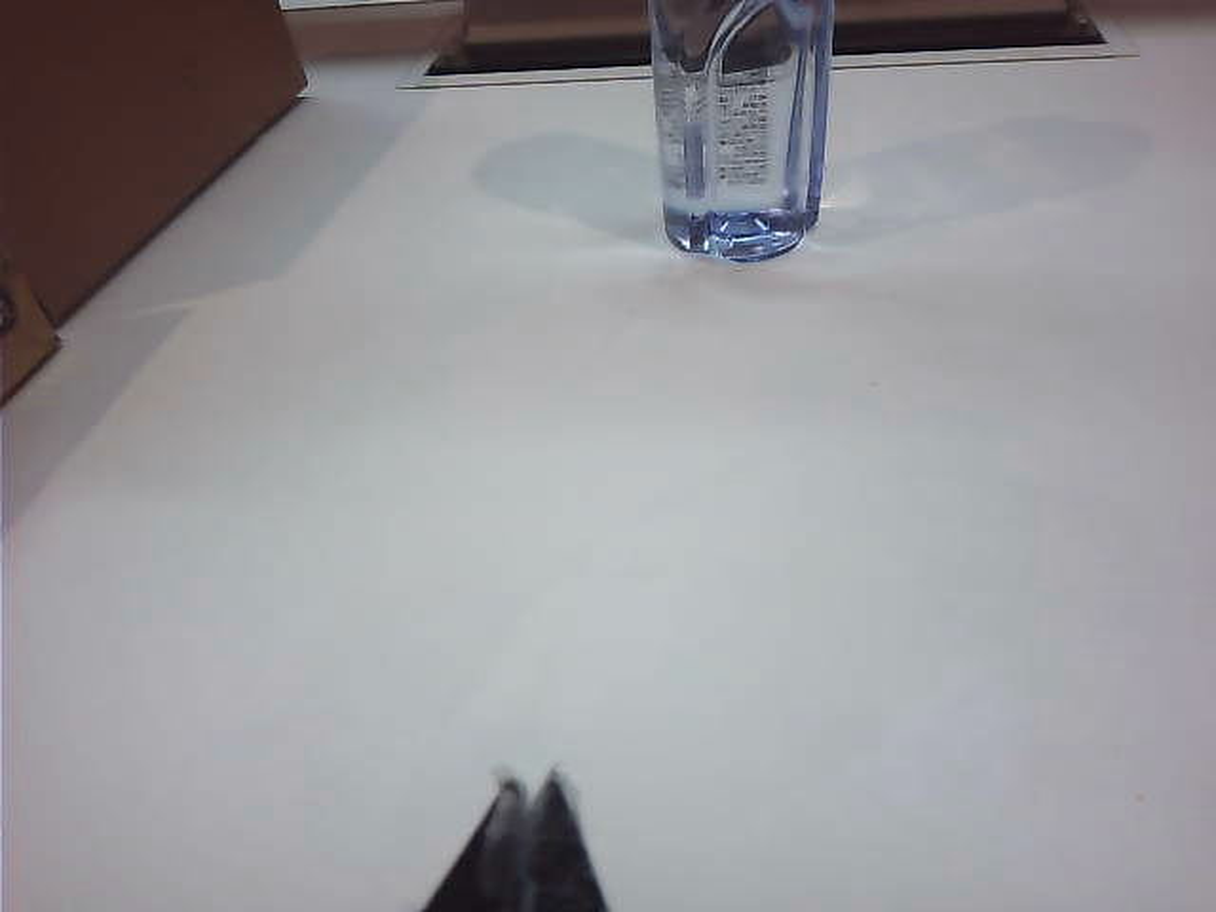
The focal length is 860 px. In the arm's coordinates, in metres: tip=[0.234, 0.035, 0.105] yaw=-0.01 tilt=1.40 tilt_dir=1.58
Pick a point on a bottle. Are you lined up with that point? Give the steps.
Bottle: at (741, 65)
Going straight down, the gripper lands: below the image
Error right in the image ≈ 0.042 m
Error up in the image ≈ 0.251 m
Image right, in the arm's axes = (cos(yaw), sin(yaw)) = (cos(-0.01), sin(-0.01)) = (1.000, -0.010)
Image up, in the arm's axes = (-sin(yaw), cos(yaw)) = (0.010, 1.000)
Move = error right * image right + error up * image up = 0.042 * (1.000, -0.010) + 0.251 * (0.010, 1.000) = (0.045, 0.251) m
Goal = tip + move = (0.234, 0.035) + (0.045, 0.251) = (0.279, 0.286) m
Distance to move = sqrt(0.045^2 + 0.251^2) = 0.255 m
Lined up (within 0.02 m)? 0.255 >= 0.02, so no
